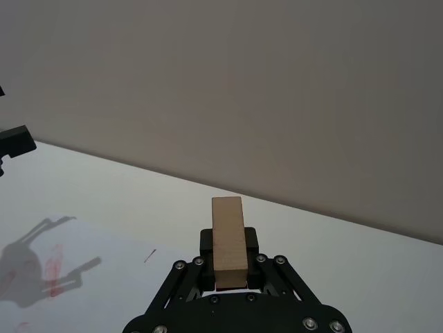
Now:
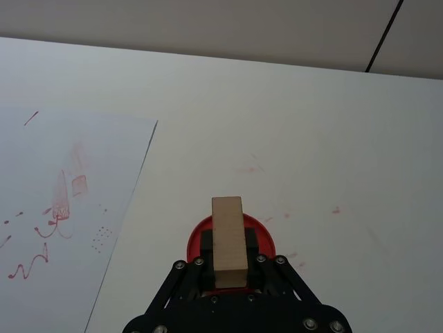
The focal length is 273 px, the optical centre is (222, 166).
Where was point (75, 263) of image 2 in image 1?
out of view
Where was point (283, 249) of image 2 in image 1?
out of view
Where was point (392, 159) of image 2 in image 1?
out of view
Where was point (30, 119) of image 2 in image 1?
[143, 260]
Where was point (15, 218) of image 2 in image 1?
out of view
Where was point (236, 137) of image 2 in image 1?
hidden
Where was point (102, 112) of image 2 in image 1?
hidden
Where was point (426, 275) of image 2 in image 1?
out of view
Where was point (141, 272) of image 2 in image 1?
out of view
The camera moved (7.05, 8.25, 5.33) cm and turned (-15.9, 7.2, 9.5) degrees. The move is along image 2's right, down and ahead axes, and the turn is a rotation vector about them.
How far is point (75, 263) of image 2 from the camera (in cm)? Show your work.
Match in image 1: out of view, so can't triangulate
Depth ≈ 19.9 cm
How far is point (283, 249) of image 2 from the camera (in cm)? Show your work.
Match in image 1: out of view, so can't triangulate
Depth ≈ 21.3 cm
